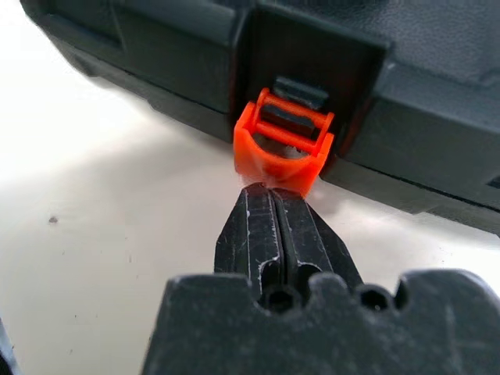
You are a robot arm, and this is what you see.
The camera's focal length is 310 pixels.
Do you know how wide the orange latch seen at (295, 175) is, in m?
It measures about 0.026 meters.

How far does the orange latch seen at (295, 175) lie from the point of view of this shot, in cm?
Estimated at 8.5 centimeters.

